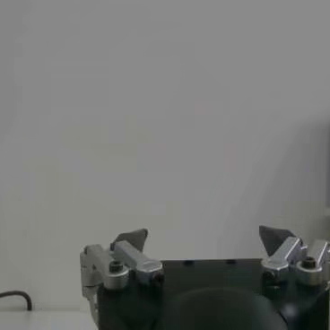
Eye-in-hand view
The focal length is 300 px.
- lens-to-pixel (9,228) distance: 57 centimetres
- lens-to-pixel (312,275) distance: 14 centimetres
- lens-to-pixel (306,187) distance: 64 centimetres
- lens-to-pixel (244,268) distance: 16 centimetres
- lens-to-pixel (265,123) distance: 65 centimetres
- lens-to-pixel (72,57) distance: 62 centimetres
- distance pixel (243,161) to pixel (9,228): 47 centimetres
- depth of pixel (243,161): 63 centimetres
